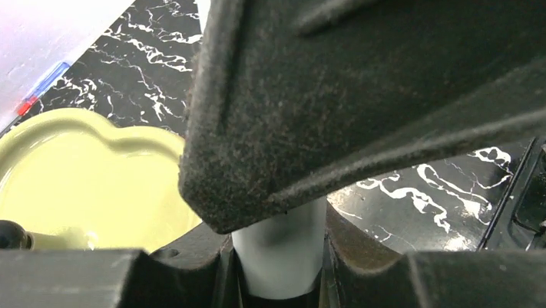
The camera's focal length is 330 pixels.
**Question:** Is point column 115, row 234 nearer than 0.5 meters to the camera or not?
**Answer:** Yes

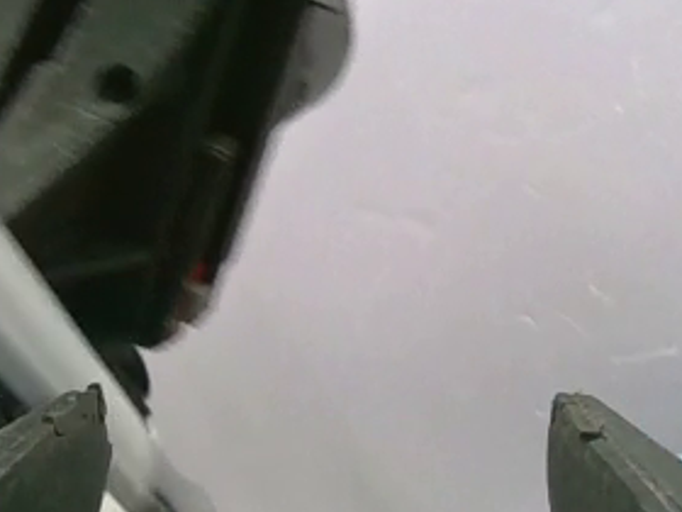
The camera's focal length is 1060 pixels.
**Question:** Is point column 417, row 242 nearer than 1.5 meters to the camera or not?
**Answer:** Yes

